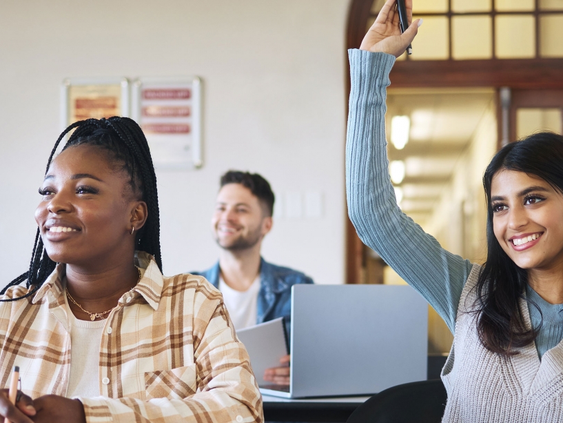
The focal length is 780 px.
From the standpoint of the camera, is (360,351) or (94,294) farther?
(360,351)

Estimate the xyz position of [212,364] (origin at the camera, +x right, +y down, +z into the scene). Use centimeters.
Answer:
(-12, 26, 131)

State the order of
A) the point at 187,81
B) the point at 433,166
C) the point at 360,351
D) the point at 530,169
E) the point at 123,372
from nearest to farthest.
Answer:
the point at 123,372 → the point at 530,169 → the point at 360,351 → the point at 187,81 → the point at 433,166

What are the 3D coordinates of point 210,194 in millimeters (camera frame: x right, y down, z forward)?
(-388, -90, 4259)

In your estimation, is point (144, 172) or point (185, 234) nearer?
point (144, 172)

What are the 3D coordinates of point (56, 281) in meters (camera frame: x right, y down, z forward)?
(-0.41, 0.13, 1.43)

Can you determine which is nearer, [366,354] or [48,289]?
[48,289]

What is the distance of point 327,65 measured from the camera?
421 centimetres

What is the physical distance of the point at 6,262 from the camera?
4.32 meters

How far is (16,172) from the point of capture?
170 inches

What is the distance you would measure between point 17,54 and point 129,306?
132 inches

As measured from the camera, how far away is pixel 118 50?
14.1ft

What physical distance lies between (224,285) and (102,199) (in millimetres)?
1751

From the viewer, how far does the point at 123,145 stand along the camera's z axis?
1489 mm

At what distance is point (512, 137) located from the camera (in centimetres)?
429

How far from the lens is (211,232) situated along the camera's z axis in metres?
4.22

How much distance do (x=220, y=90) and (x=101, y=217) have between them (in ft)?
9.70

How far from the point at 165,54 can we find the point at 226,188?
1.39m

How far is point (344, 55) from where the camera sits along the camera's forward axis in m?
4.20

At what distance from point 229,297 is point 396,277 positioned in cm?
728

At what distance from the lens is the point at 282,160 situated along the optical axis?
4212 mm

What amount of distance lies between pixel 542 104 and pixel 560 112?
0.11 m

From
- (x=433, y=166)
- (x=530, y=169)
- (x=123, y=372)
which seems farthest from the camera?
(x=433, y=166)
